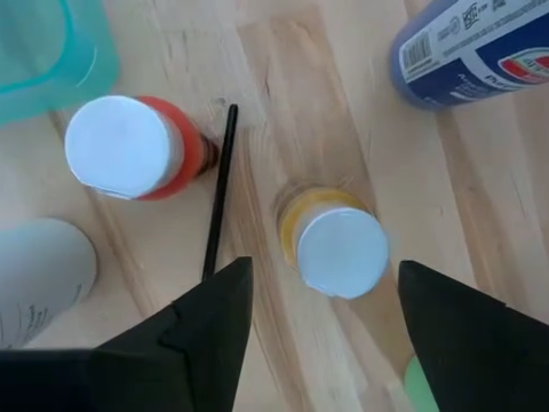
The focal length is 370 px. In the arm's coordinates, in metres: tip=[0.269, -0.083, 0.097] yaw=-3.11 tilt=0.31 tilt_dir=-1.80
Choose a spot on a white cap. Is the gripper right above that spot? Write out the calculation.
White cap: pixel (342, 251)
Where the gripper would land: (327, 274)
Error right in the image ≈ 0.004 m
Error up in the image ≈ 0.007 m
Image right, in the arm's axes = (cos(yaw), sin(yaw)) = (cos(-3.11), sin(-3.11)) = (-1.000, -0.032)
Image up, in the arm's axes = (-sin(yaw), cos(yaw)) = (0.032, -1.000)
Move = error right × image right + error up × image up = 0.004 × (-1.000, -0.032) + 0.007 × (0.032, -1.000) = (-0.004, -0.007) m
Target = tip + move = (0.269, -0.083) + (-0.004, -0.007) = (0.265, -0.090) m
Distance to move = √((-0.004)² + (-0.007)²) = 0.008 m
Lined up (within 0.02 m)? 0.008 < 0.02, so yes
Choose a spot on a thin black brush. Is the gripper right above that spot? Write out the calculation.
Thin black brush: pixel (219, 189)
Where the gripper would land: (327, 274)
Error right in the image ≈ -0.042 m
Error up in the image ≈ 0.025 m
Image right, in the arm's axes = (cos(yaw), sin(yaw)) = (cos(-3.11), sin(-3.11)) = (-1.000, -0.032)
Image up, in the arm's axes = (-sin(yaw), cos(yaw)) = (0.032, -1.000)
Move = error right × image right + error up × image up = -0.042 × (-1.000, -0.032) + 0.025 × (0.032, -1.000) = (0.043, -0.024) m
Target = tip + move = (0.269, -0.083) + (0.043, -0.024) = (0.312, -0.107) m
Distance to move = √(0.043² + (-0.024)²) = 0.049 m
Lined up (within 0.02 m)? 0.049 ≥ 0.02, so no
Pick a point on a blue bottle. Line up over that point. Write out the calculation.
Blue bottle: pixel (502, 47)
Where the gripper would land: (327, 274)
Error right in the image ≈ 0.055 m
Error up in the image ≈ 0.069 m
Image right, in the arm's axes = (cos(yaw), sin(yaw)) = (cos(-3.11), sin(-3.11)) = (-1.000, -0.032)
Image up, in the arm's axes = (-sin(yaw), cos(yaw)) = (0.032, -1.000)
Move = error right × image right + error up × image up = 0.055 × (-1.000, -0.032) + 0.069 × (0.032, -1.000) = (-0.053, -0.071) m
Target = tip + move = (0.269, -0.083) + (-0.053, -0.071) = (0.216, -0.154) m
Distance to move = √((-0.053)² + (-0.071)²) = 0.089 m
Lined up before moving (within 0.02 m)? 0.089 ≥ 0.02, so no
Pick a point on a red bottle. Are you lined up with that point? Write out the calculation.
Red bottle: pixel (128, 147)
Where the gripper would land: (327, 274)
Error right in the image ≈ -0.054 m
Error up in the image ≈ 0.037 m
Image right, in the arm's axes = (cos(yaw), sin(yaw)) = (cos(-3.11), sin(-3.11)) = (-1.000, -0.032)
Image up, in the arm's axes = (-sin(yaw), cos(yaw)) = (0.032, -1.000)
Move = error right × image right + error up × image up = -0.054 × (-1.000, -0.032) + 0.037 × (0.032, -1.000) = (0.055, -0.035) m
Target = tip + move = (0.269, -0.083) + (0.055, -0.035) = (0.324, -0.118) m
Distance to move = √(0.055² + (-0.035)²) = 0.065 m
Lined up (within 0.02 m)? 0.065 ≥ 0.02, so no
